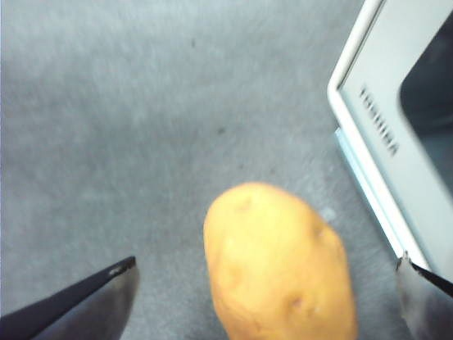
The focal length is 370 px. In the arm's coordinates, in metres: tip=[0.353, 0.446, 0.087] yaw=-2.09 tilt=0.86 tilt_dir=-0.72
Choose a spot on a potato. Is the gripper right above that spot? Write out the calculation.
Potato: pixel (279, 279)
Where the gripper would land: (264, 271)
Offset right in the picture ~ 0.005 m
Offset up in the picture ~ -0.003 m
Picture right, in the arm's axes = (cos(yaw), sin(yaw)) = (cos(-2.09), sin(-2.09)) = (-0.496, -0.868)
Picture up, in the arm's axes = (-sin(yaw), cos(yaw)) = (0.868, -0.496)
Move = offset right * picture right + offset up * picture up = 0.005 * (-0.496, -0.868) + (-0.003) * (0.868, -0.496) = (-0.005, -0.003) m
Goal = tip + move = (0.353, 0.446) + (-0.005, -0.003) = (0.348, 0.443) m
Length of the move = sqrt((-0.005)**2 + (-0.003)**2) = 0.006 m
Lined up (within 0.02 m)? 0.006 < 0.02, so yes
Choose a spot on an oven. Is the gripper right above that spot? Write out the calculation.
Oven: pixel (386, 106)
Where the gripper would land: (264, 271)
Offset right in the picture ~ 0.054 m
Offset up in the picture ~ 0.078 m
Picture right, in the arm's axes = (cos(yaw), sin(yaw)) = (cos(-2.09), sin(-2.09)) = (-0.496, -0.868)
Picture up, in the arm's axes = (-sin(yaw), cos(yaw)) = (0.868, -0.496)
Move = offset right * picture right + offset up * picture up = 0.054 * (-0.496, -0.868) + 0.078 * (0.868, -0.496) = (0.041, -0.086) m
Goal = tip + move = (0.353, 0.446) + (0.041, -0.086) = (0.394, 0.360) m
Length of the move = sqrt(0.041**2 + (-0.086)**2) = 0.095 m
Lined up (within 0.02 m)? 0.095 >= 0.02, so no
